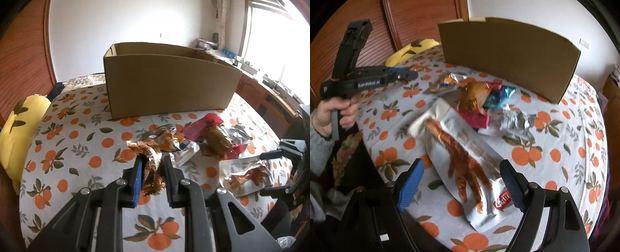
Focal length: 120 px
[request] From where this photo was taken, how far away is the orange packet at <474, 95>?
[reply] approximately 15.7 cm
[request] How far back from the lens is pixel <534, 96>?
[reply] approximately 19.2 cm
[request] Where along the depth axis is the orange-print cloth at <551, 155>, counting from the camera?
[reply] approximately 12.7 cm
[request] Judging from the image, how far is the orange packet at <474, 95> from pixel <393, 48>?
[reply] approximately 83.2 cm
[request] From the viewpoint of this shot, is pixel <442, 103> under 9.5 cm away? (Y/N)
[reply] N
[request] Estimate depth: pixel <401, 146>.
[reply] approximately 15.8 cm
[request] What's the z-distance of pixel <393, 48> from the camera?
[reply] approximately 58.8 cm
[request] What is the distance between the camera and pixel <432, 28>?
[reply] approximately 69.3 cm
